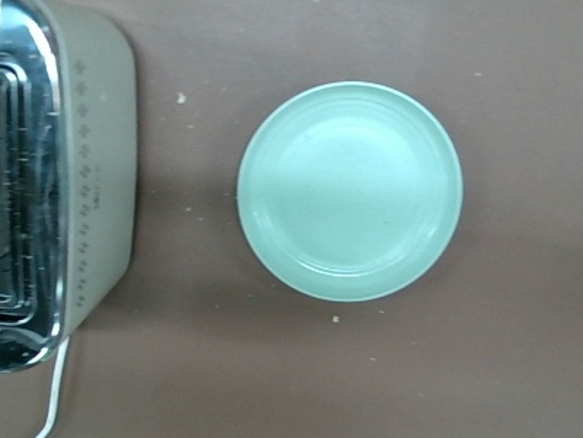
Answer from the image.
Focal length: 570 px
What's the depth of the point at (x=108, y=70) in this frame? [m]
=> 0.409 metres
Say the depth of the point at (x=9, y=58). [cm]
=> 31.9 centimetres
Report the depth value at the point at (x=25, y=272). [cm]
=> 35.3 centimetres
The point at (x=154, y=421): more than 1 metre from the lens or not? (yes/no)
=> no
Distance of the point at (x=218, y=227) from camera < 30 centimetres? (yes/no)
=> no
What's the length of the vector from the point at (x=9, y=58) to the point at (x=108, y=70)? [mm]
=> 95 millimetres
